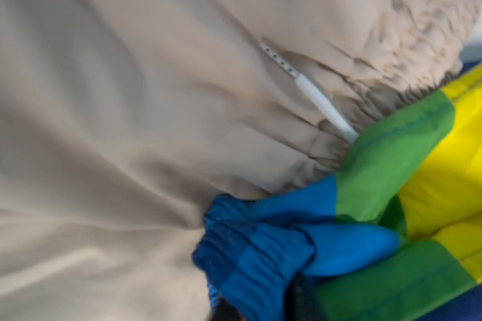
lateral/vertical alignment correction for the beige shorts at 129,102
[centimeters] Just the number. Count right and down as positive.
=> -5.5, -6.2
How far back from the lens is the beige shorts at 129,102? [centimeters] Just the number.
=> 9.0
